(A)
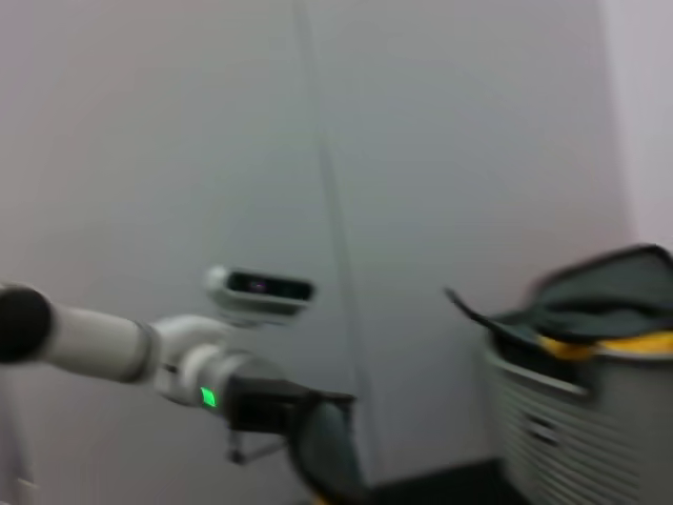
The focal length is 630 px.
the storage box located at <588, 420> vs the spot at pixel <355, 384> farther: the spot at pixel <355, 384>
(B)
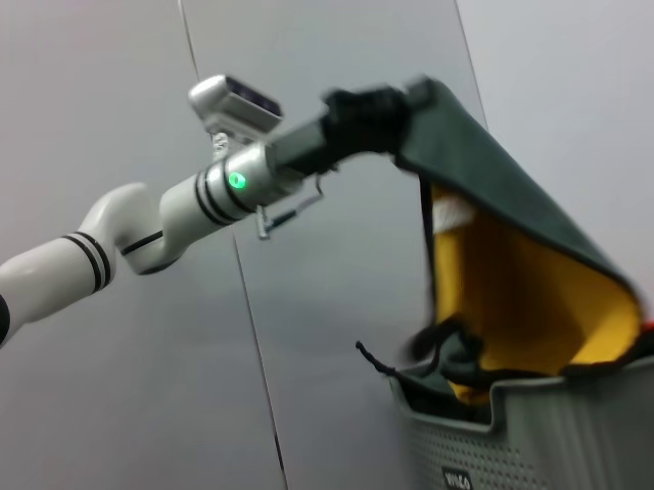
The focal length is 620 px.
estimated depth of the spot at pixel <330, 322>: 30.9 inches
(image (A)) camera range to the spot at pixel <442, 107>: 31.9 inches
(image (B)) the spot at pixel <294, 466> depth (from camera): 29.1 inches
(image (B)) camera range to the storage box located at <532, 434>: 17.1 inches
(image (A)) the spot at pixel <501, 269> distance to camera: 32.5 inches
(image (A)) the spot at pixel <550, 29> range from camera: 32.9 inches
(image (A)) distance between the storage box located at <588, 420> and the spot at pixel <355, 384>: 13.2 inches
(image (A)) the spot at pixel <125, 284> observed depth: 28.9 inches
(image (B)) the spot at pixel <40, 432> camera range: 26.1 inches
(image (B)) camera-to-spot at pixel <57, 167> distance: 28.2 inches
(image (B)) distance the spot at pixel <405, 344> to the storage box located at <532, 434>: 14.8 inches
